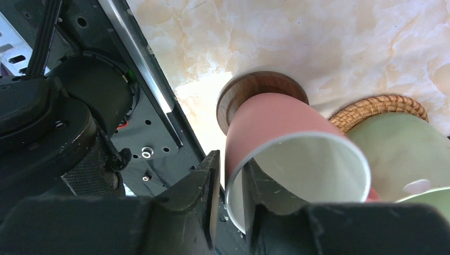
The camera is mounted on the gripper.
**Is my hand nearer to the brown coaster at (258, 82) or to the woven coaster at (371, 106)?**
the brown coaster

